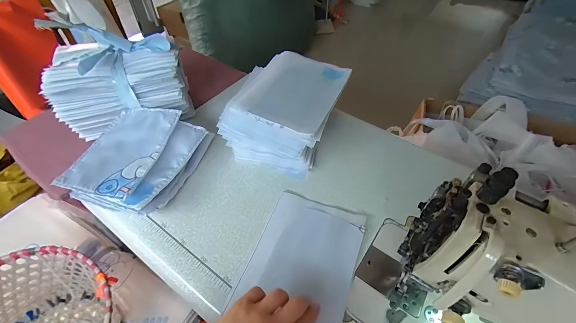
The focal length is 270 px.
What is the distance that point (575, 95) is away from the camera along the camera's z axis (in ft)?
5.42

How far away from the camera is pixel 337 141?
0.61m

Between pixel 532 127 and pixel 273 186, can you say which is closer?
pixel 273 186

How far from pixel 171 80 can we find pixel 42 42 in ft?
2.25

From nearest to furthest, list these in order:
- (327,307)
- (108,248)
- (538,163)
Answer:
(327,307)
(538,163)
(108,248)

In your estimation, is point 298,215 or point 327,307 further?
point 298,215

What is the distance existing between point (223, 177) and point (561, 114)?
2081 millimetres

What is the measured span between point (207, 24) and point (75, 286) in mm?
1704

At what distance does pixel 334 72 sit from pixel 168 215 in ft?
1.38

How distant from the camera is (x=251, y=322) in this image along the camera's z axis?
291 mm

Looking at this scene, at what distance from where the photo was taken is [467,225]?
0.24 metres

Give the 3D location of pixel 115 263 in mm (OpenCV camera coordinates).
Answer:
(-542, 322, 857)

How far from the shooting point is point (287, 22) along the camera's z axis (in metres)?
1.99

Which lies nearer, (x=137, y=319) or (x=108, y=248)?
(x=137, y=319)

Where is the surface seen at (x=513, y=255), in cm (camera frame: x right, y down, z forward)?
(18.7, 7.8, 22.6)

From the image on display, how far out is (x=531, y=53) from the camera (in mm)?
1900

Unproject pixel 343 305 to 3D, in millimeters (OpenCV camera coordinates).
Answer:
(79, 207, 392)

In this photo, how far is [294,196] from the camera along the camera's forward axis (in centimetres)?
51.2

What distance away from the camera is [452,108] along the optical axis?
0.91 metres

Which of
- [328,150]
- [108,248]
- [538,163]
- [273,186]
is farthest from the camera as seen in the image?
[108,248]

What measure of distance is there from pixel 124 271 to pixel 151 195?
56.6 centimetres

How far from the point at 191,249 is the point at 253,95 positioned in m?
0.29

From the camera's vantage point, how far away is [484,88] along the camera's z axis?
1.72 meters
